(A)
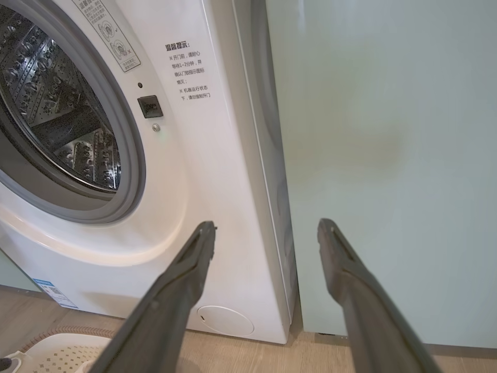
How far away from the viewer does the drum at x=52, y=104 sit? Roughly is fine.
57 cm
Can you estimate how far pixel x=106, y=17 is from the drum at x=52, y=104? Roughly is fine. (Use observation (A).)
45 cm
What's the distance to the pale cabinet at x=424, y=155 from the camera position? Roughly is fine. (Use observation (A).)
22 cm
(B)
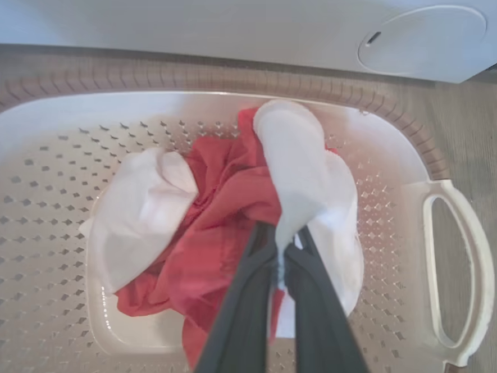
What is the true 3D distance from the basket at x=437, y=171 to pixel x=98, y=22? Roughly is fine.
29 cm
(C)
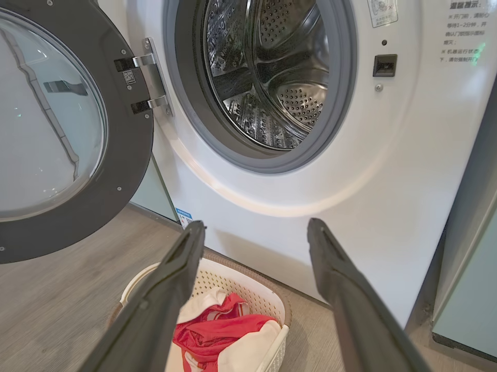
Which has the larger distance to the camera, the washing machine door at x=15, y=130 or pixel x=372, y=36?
The washing machine door at x=15, y=130
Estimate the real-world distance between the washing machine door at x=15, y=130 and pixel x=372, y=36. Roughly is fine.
51 cm
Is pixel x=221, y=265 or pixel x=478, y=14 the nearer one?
Pixel x=478, y=14
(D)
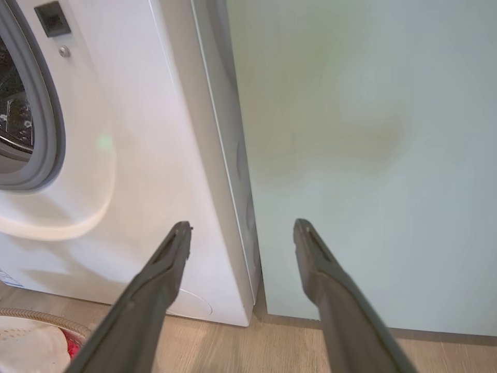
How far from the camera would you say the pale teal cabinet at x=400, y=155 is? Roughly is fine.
19 cm
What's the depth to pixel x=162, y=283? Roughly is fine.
7 cm
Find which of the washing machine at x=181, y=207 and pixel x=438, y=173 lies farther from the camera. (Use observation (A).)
The washing machine at x=181, y=207
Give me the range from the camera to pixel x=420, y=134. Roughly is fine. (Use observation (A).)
21 cm
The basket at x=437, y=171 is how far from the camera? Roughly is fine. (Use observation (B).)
16 cm
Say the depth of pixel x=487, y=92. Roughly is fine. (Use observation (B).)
35 cm
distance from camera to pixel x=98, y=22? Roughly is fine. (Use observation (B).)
25 cm
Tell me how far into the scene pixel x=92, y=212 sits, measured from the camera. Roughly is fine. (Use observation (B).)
27 cm
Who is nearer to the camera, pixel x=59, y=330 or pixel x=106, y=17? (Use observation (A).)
Pixel x=106, y=17
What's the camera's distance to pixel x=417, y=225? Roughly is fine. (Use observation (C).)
32 cm
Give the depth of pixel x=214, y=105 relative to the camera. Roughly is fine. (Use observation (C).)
53 cm
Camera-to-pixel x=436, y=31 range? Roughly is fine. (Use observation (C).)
21 cm
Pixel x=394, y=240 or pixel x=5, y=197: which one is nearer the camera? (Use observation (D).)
Pixel x=394, y=240
